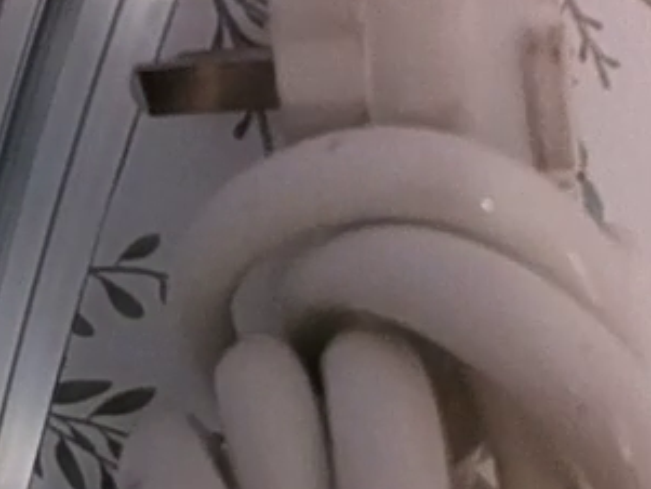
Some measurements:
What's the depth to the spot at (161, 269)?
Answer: 10 cm
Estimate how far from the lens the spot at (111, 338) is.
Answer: 10 cm
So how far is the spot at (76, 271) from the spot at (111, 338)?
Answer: 1 cm
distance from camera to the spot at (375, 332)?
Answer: 6 cm
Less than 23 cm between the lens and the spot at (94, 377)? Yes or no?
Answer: yes
